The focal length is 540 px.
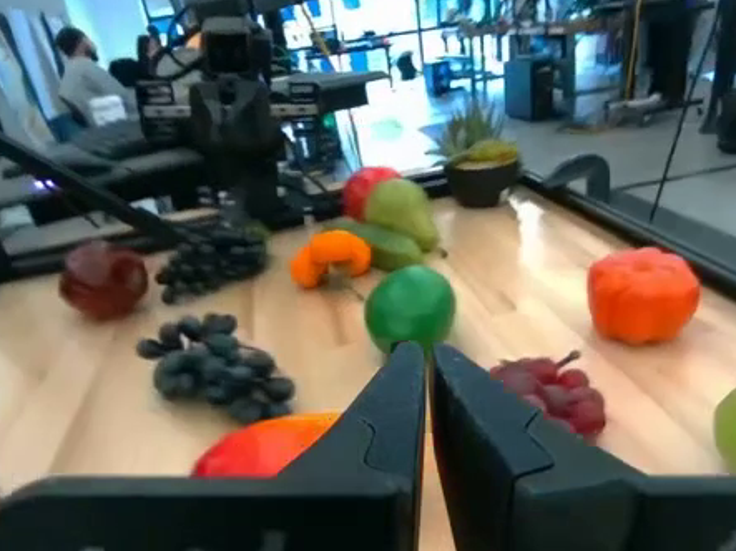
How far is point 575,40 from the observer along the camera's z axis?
4773 millimetres

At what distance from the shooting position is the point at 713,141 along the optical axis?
3.835 m

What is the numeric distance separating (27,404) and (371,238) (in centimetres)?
34.5

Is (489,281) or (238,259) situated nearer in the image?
(489,281)

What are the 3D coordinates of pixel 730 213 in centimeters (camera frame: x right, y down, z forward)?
(187.6, -32.3, 272.0)

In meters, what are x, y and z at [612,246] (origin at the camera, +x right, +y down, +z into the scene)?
(0.254, -0.030, 0.551)

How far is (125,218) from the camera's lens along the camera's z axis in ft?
2.340

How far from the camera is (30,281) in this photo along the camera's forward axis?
70.5cm

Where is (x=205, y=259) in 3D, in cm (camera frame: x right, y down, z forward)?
(-17.2, -1.7, 57.5)

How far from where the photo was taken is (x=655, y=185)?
10.474 ft

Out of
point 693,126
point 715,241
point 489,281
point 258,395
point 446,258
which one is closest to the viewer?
point 258,395

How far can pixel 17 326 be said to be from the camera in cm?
58.1

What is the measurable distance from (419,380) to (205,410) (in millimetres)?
348

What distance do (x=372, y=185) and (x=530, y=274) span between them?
225 millimetres

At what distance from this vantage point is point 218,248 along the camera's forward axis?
590mm

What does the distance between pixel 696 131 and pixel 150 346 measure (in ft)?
15.504

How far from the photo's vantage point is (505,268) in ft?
1.778

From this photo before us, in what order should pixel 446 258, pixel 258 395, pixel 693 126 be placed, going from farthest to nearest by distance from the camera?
pixel 693 126
pixel 446 258
pixel 258 395

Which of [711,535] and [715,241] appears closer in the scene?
[711,535]

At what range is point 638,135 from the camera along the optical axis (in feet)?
14.140

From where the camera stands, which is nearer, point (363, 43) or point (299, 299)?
point (299, 299)

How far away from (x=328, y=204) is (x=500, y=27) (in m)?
4.807

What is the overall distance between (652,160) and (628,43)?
1412 mm
